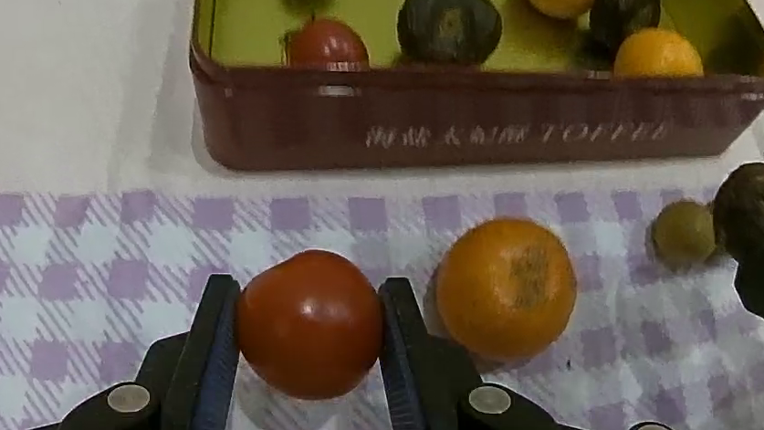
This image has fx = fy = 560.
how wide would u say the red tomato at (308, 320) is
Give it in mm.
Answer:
About 29 millimeters across.
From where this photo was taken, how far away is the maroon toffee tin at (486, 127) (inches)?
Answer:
6.9 inches, roughly.
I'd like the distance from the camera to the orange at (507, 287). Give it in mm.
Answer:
Approximately 139 millimeters.
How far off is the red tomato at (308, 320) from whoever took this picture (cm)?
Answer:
About 10.2 centimeters.
